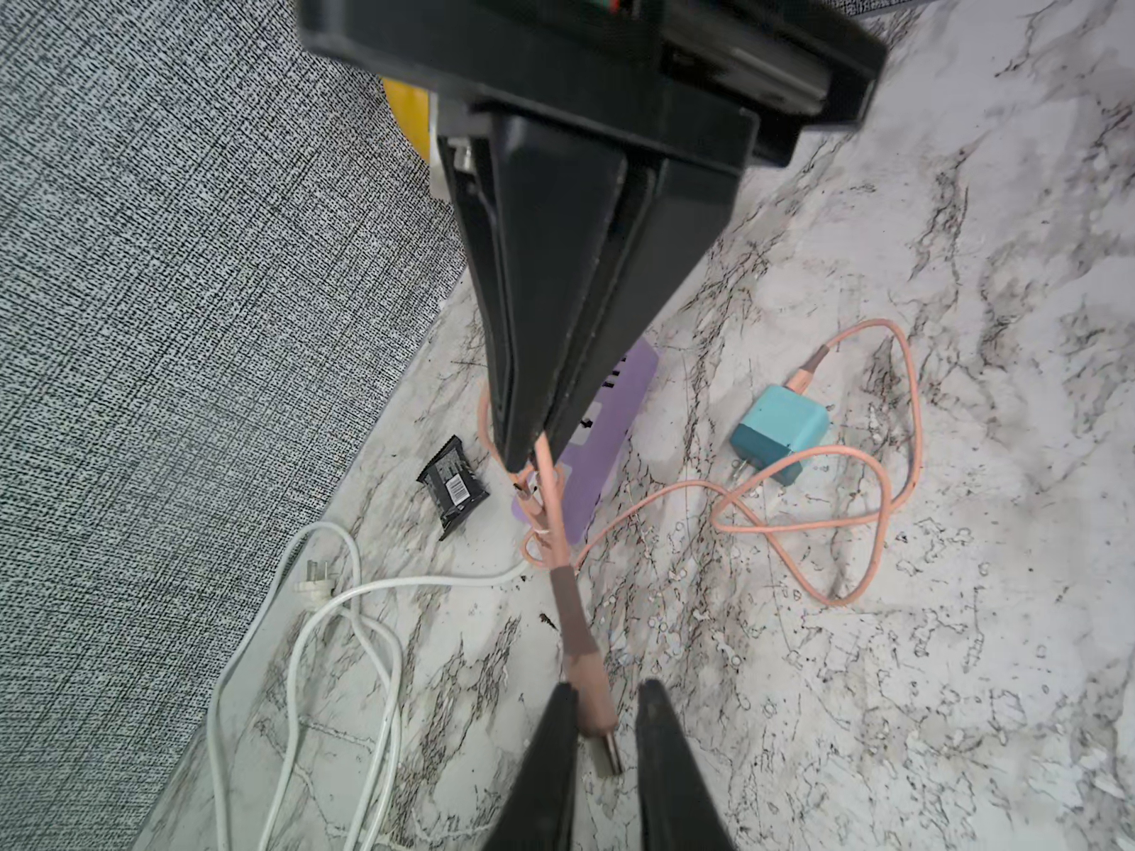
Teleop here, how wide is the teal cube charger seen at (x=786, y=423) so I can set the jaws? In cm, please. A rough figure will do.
Looks like 4 centimetres.
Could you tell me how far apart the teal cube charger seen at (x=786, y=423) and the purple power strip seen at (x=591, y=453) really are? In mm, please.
About 132 millimetres.
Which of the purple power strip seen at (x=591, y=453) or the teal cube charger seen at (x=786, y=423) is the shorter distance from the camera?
The teal cube charger.
